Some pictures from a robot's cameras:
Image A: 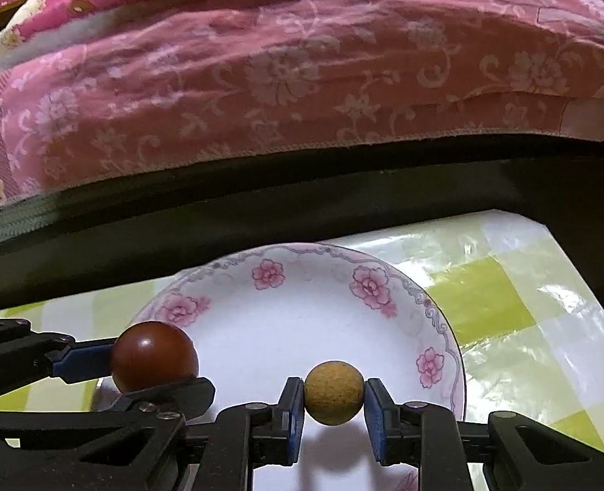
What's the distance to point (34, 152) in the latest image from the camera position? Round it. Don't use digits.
twenty-five centimetres

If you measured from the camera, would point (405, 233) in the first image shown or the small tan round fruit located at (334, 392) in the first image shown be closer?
the small tan round fruit located at (334, 392) in the first image shown

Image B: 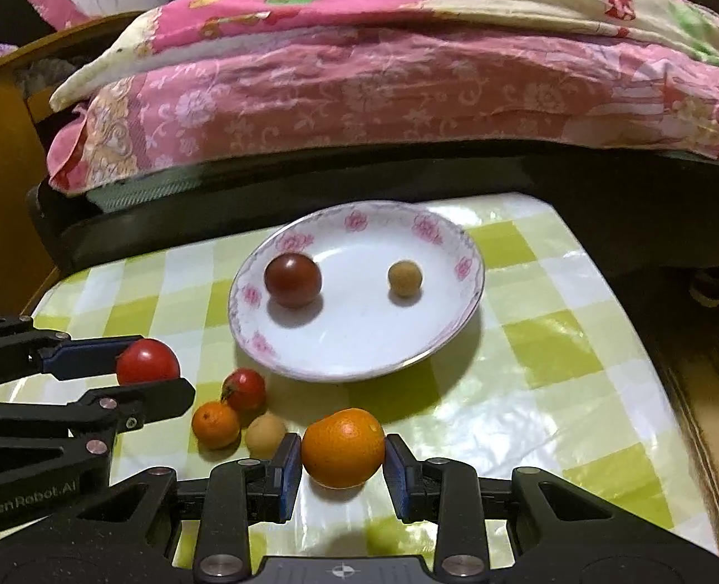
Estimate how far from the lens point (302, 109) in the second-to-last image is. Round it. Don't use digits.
twenty-four centimetres

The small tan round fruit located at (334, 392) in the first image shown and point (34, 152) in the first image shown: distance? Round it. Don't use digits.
twenty-eight centimetres

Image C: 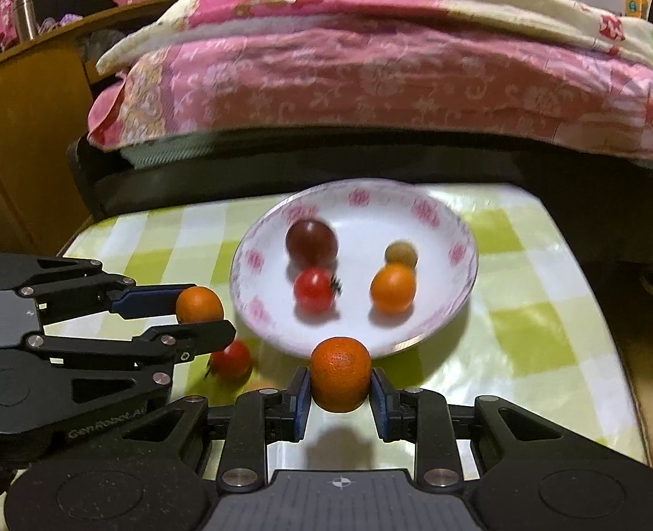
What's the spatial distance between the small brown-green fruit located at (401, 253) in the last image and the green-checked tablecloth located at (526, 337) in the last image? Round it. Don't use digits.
eleven centimetres

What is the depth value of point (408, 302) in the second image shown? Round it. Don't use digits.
thirty centimetres

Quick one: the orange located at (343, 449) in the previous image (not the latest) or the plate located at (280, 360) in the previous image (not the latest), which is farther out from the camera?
the plate

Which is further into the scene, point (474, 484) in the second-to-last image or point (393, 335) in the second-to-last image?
point (393, 335) in the second-to-last image

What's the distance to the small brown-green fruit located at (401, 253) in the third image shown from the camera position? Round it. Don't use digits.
twenty-five centimetres

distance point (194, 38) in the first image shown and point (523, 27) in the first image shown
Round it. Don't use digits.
twenty centimetres

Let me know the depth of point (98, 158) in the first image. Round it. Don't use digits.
twenty-five centimetres

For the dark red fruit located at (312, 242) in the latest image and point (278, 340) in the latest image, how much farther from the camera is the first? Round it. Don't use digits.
five centimetres

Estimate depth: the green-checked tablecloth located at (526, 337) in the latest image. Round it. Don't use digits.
twenty-one centimetres

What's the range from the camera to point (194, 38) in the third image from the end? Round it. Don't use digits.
twenty-three centimetres

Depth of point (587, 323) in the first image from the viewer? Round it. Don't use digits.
eighteen centimetres

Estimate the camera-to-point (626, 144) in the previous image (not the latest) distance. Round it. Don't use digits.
thirty-four centimetres

